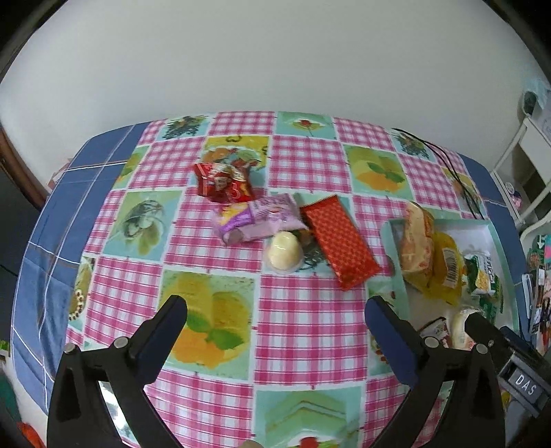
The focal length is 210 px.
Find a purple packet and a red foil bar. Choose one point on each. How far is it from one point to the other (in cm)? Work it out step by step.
Purple packet: pixel (268, 215), depth ~ 23.2 cm
Red foil bar: pixel (349, 255), depth ~ 23.9 cm
Difference across the image ~ 10.5 cm
Depth difference = 23.9 - 23.2 = 0.7 cm
Total distance = sqrt(difference across the image**2 + depth difference**2) = sqrt(10.5**2 + 0.7**2) = 10.5 cm
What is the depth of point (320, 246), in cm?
25.4
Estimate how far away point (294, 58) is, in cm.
29.0
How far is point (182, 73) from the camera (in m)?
0.31
